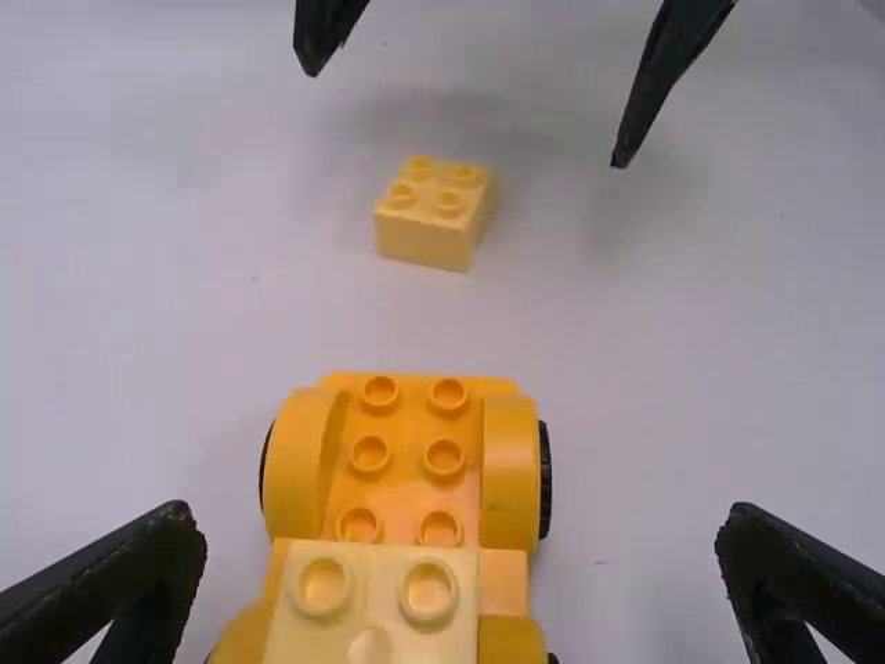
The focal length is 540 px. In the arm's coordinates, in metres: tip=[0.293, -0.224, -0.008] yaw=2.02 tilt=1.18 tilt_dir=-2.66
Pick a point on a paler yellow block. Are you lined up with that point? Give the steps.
Paler yellow block: pixel (434, 210)
Going straight down, the gripper lands at: (460, 552)
Error right in the picture ≈ -0.008 m
Error up in the picture ≈ 0.108 m
Picture right, in the arm's axes = (cos(yaw), sin(yaw)) = (cos(2.02), sin(2.02)) = (-0.434, 0.901)
Picture up, in the arm's axes = (-sin(yaw), cos(yaw)) = (-0.901, -0.434)
Move = error right × picture right + error up × picture up = -0.008 × (-0.434, 0.901) + 0.108 × (-0.901, -0.434) = (-0.094, -0.054) m
Target = tip + move = (0.293, -0.224) + (-0.094, -0.054) = (0.199, -0.278) m
Length of the move = √((-0.094)² + (-0.054)²) = 0.108 m
Lined up (within 0.02 m)? 0.108 ≥ 0.02, so no
